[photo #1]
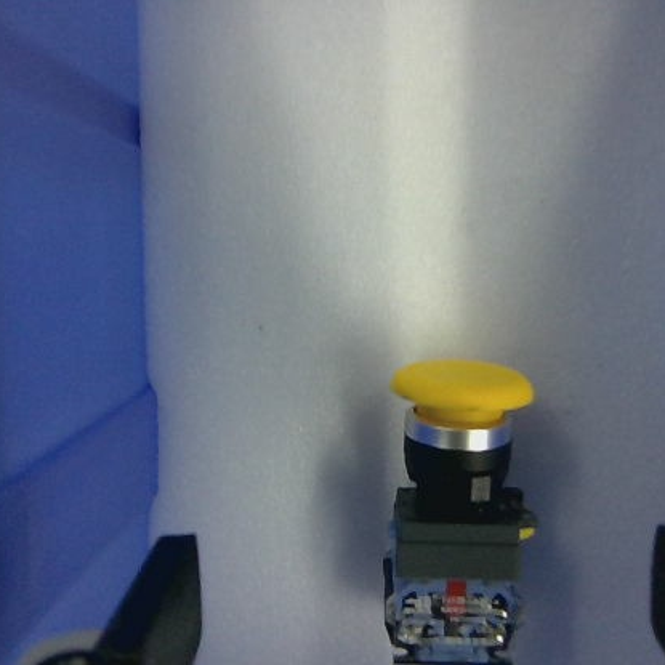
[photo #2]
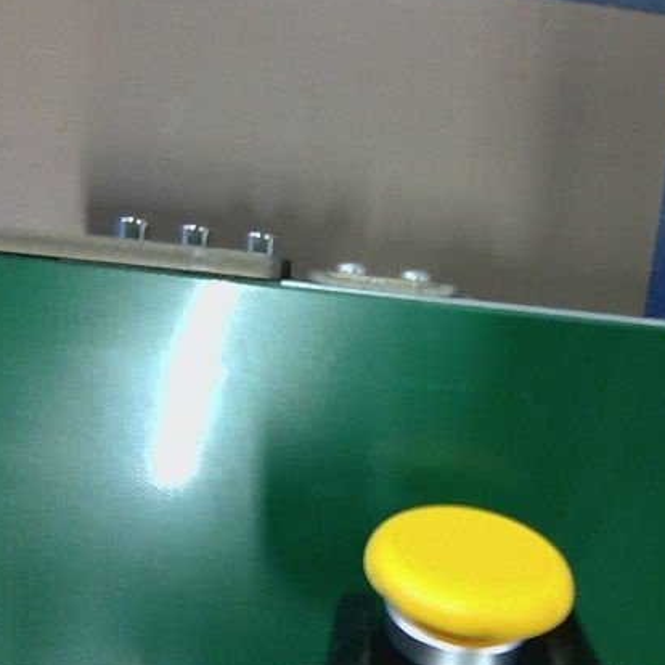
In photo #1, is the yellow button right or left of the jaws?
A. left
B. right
B. right
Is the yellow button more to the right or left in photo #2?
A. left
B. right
B. right
